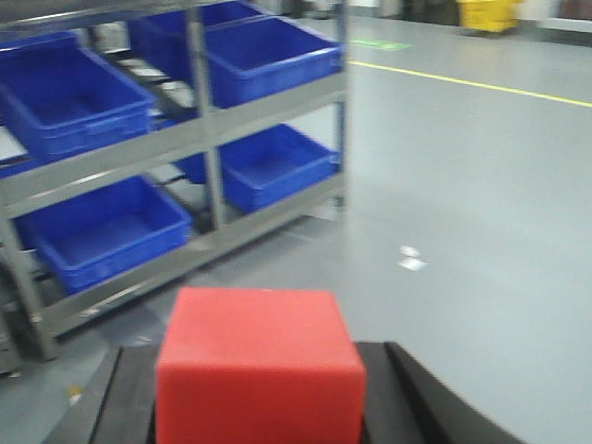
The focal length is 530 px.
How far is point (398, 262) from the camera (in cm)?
187.1
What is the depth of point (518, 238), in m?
1.900
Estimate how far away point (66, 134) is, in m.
1.309
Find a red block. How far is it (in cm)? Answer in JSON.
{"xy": [263, 372], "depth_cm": 8.5}
